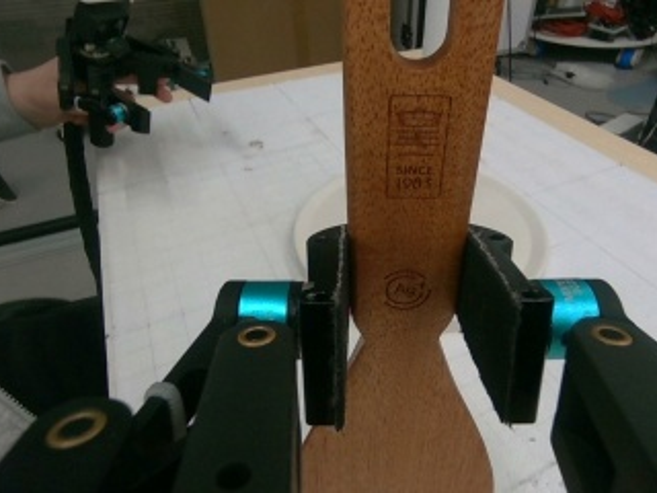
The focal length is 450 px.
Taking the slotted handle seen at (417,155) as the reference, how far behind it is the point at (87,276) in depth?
About 1.201 m

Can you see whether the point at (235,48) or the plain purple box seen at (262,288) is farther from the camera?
No plain purple box in view, so I can't say.

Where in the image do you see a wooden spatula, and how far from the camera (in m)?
(413,206), 0.092 m

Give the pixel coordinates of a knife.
This photo doesn't show any knife.

